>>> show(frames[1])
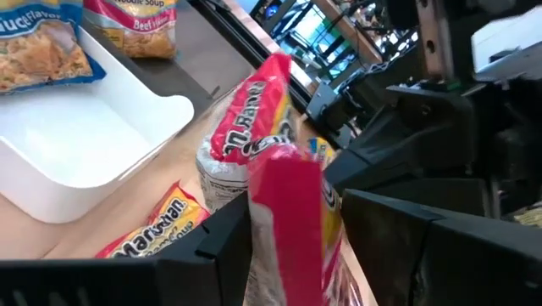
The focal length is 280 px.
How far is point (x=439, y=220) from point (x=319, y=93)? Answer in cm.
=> 59.9
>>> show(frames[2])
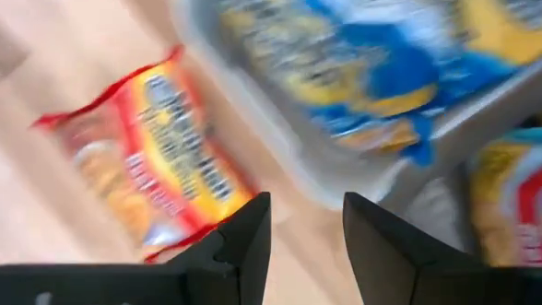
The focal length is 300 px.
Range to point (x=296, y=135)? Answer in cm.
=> 22.0
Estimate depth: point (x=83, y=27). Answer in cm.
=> 23.7
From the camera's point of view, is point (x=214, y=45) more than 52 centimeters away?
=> No.
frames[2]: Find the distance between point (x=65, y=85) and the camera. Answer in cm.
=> 24.6
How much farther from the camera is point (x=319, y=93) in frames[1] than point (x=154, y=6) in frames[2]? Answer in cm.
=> 40.8
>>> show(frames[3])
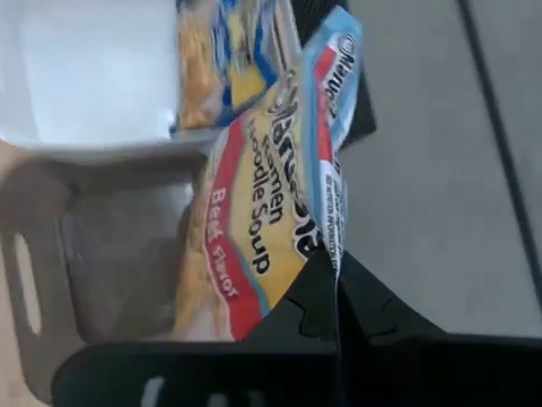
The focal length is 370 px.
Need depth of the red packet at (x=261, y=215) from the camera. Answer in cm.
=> 12.5
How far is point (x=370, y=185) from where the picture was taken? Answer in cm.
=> 127.9
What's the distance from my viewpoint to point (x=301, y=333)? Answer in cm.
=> 6.0
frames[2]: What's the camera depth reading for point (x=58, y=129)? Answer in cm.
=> 22.0
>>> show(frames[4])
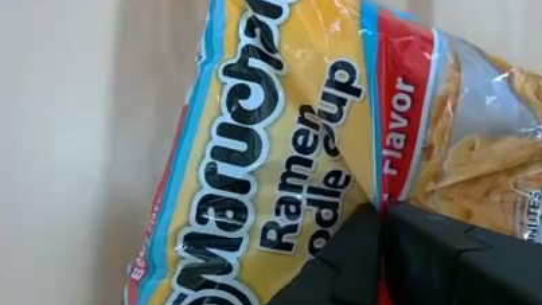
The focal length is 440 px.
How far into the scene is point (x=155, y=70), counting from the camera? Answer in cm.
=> 12.6
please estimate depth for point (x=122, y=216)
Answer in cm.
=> 12.8
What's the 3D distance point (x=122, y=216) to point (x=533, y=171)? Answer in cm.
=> 11.0
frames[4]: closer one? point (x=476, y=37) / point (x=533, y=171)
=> point (x=533, y=171)
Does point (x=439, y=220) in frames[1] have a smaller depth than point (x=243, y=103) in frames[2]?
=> Yes.
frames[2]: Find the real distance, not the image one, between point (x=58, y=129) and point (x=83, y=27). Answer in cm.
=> 8.4
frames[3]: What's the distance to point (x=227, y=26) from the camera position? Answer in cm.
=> 25.9
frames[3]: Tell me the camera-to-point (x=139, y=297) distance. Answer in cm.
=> 28.1
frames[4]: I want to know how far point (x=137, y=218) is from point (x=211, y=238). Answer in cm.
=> 4.1
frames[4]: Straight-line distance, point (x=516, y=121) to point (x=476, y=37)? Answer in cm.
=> 3.8
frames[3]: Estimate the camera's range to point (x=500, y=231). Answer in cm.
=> 143.3
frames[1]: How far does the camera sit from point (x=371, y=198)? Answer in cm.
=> 8.8
